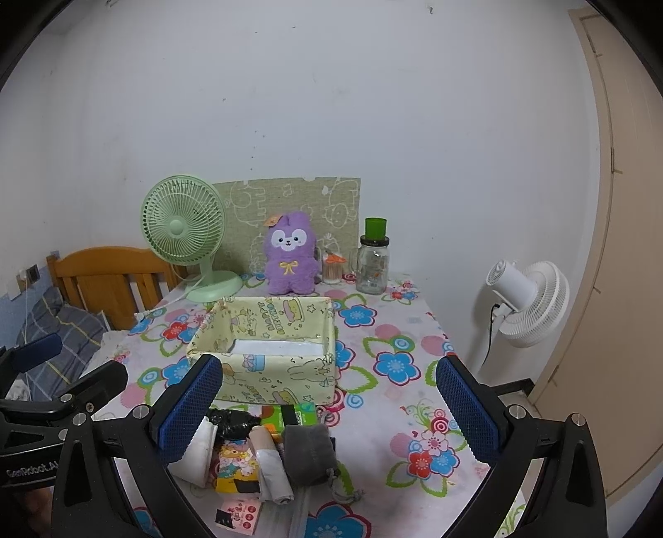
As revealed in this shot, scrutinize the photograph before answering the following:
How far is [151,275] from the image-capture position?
0.738 metres

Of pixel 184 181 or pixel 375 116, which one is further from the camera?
pixel 375 116

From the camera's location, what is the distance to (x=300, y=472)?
21.1 centimetres

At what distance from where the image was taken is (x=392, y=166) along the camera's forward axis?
639 mm

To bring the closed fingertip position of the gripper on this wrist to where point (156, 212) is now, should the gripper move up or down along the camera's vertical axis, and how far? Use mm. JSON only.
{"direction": "up", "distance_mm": 196}

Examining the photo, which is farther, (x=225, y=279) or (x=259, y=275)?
(x=259, y=275)

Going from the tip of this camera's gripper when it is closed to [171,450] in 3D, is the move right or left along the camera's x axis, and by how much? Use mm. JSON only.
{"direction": "left", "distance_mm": 52}

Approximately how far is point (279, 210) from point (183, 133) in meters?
0.401

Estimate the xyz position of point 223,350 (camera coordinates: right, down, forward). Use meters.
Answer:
(-0.178, 0.113, 0.393)

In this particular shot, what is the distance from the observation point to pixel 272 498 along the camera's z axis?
180mm

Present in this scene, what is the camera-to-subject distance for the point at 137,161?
59.7 centimetres

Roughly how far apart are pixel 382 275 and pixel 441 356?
26.2 cm

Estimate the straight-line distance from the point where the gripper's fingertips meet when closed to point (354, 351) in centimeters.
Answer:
32.9

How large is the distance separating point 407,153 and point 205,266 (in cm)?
63.3

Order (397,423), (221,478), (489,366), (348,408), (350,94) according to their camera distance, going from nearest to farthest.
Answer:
(221,478), (397,423), (348,408), (350,94), (489,366)

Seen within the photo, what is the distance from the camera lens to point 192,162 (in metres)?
0.620

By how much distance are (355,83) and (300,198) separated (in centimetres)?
37.4

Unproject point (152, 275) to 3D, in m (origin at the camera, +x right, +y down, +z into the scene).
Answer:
(-0.622, -0.030, 0.740)

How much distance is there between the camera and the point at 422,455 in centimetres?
25.0

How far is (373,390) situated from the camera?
0.359 m

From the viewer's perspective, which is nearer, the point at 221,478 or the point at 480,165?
the point at 221,478

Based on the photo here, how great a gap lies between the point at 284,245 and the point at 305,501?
0.550 meters

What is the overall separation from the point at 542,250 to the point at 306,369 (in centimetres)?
98.2

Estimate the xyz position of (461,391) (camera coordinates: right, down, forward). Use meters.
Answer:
(0.051, 0.041, 0.082)

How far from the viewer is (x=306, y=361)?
0.948 ft

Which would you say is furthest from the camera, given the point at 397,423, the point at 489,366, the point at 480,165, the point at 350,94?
the point at 489,366

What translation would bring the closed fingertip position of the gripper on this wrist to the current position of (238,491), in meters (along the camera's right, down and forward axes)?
(-0.092, 0.171, 0.050)
